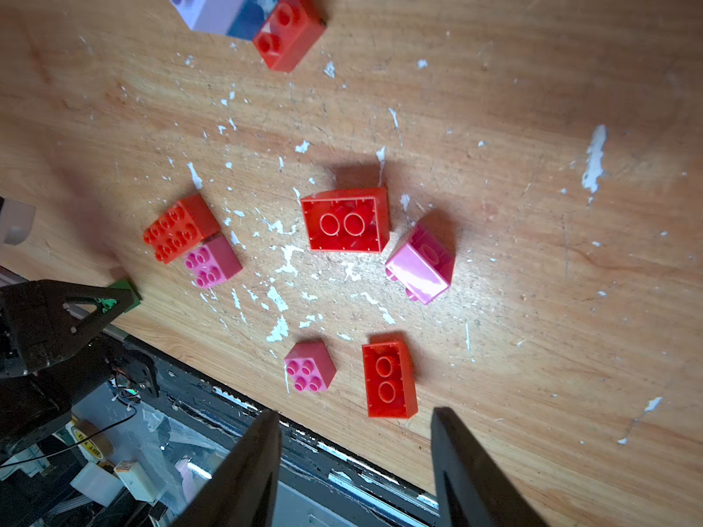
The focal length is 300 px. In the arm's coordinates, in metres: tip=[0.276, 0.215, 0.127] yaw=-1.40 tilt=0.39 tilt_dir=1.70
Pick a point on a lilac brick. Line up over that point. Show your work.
Lilac brick: at (421, 264)
Spot straight below the gripper: (414, 292)
Error right in the image ~ 0.002 m
Error up in the image ~ 0.017 m
Image right, in the arm's axes = (cos(yaw), sin(yaw)) = (cos(-1.40), sin(-1.40)) = (0.170, -0.985)
Image up, in the arm's axes = (-sin(yaw), cos(yaw)) = (0.985, 0.170)
Move = error right * image right + error up * image up = 0.002 * (0.170, -0.985) + 0.017 * (0.985, 0.170) = (0.017, 0.001) m
Goal = tip + move = (0.276, 0.215) + (0.017, 0.001) = (0.293, 0.216) m
Distance to move = sqrt(0.017**2 + 0.001**2) = 0.017 m
Lined up to begin with (within 0.02 m)? 0.017 < 0.02, so yes
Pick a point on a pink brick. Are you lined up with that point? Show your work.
Pink brick: at (213, 264)
Spot straight below the gripper: (414, 292)
Error right in the image ~ -0.164 m
Error up in the image ~ -0.021 m (measured parallel to the ground, though from here the point appears above the landing spot)
Image right, in the arm's axes = (cos(yaw), sin(yaw)) = (cos(-1.40), sin(-1.40)) = (0.170, -0.985)
Image up, in the arm's axes = (-sin(yaw), cos(yaw)) = (0.985, 0.170)
Move = error right * image right + error up * image up = -0.164 * (0.170, -0.985) + (-0.021) * (0.985, 0.170) = (-0.049, 0.158) m
Goal = tip + move = (0.276, 0.215) + (-0.049, 0.158) = (0.227, 0.373) m
Distance to move = sqrt((-0.049)**2 + 0.158**2) = 0.165 m
Lined up (within 0.02 m)? 0.165 >= 0.02, so no
